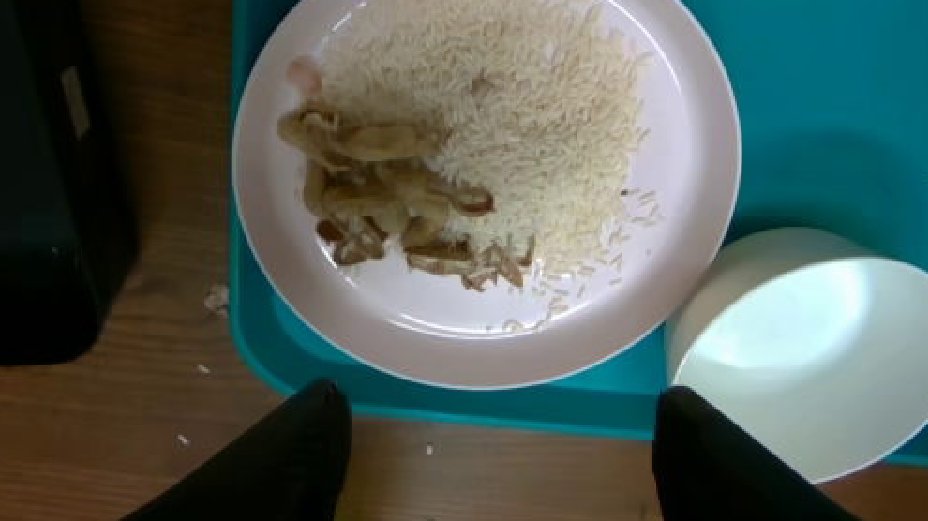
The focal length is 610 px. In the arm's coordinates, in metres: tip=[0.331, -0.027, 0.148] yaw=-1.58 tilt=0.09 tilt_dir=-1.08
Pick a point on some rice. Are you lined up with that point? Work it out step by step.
Rice: at (475, 53)
Going straight down, the gripper lands at: (473, 139)
Offset right in the image: about 0.001 m
Offset up in the image: about 0.029 m
Image right, in the arm's axes = (cos(yaw), sin(yaw)) = (cos(-1.58), sin(-1.58)) = (-0.009, -1.000)
Image up, in the arm's axes = (-sin(yaw), cos(yaw)) = (1.000, -0.009)
Move = offset right * image right + offset up * image up = 0.001 * (-0.009, -1.000) + 0.029 * (1.000, -0.009) = (0.029, -0.001) m
Goal = tip + move = (0.331, -0.027) + (0.029, -0.001) = (0.360, -0.028) m
Distance to move = sqrt(0.029^2 + (-0.001)^2) = 0.029 m
Lined up (within 0.02 m)? 0.029 >= 0.02, so no
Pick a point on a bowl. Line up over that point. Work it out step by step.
Bowl: at (816, 332)
Going straight down, the gripper lands at: (473, 139)
Offset right in the image: about 0.161 m
Offset up in the image: about -0.103 m
Image right, in the arm's axes = (cos(yaw), sin(yaw)) = (cos(-1.58), sin(-1.58)) = (-0.009, -1.000)
Image up, in the arm's axes = (-sin(yaw), cos(yaw)) = (1.000, -0.009)
Move = offset right * image right + offset up * image up = 0.161 * (-0.009, -1.000) + (-0.103) * (1.000, -0.009) = (-0.104, -0.160) m
Goal = tip + move = (0.331, -0.027) + (-0.104, -0.160) = (0.227, -0.187) m
Distance to move = sqrt((-0.104)^2 + (-0.160)^2) = 0.191 m
Already lined up (within 0.02 m)? 0.191 >= 0.02, so no
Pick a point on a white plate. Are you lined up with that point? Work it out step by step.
White plate: at (424, 330)
Going straight down, the gripper lands at: (473, 139)
Offset right in the image: about -0.022 m
Offset up in the image: about -0.091 m
Image right, in the arm's axes = (cos(yaw), sin(yaw)) = (cos(-1.58), sin(-1.58)) = (-0.009, -1.000)
Image up, in the arm's axes = (-sin(yaw), cos(yaw)) = (1.000, -0.009)
Move = offset right * image right + offset up * image up = -0.022 * (-0.009, -1.000) + (-0.091) * (1.000, -0.009) = (-0.091, 0.023) m
Goal = tip + move = (0.331, -0.027) + (-0.091, 0.023) = (0.240, -0.004) m
Distance to move = sqrt((-0.091)^2 + 0.023^2) = 0.094 m
Lined up (within 0.02 m)? 0.094 >= 0.02, so no
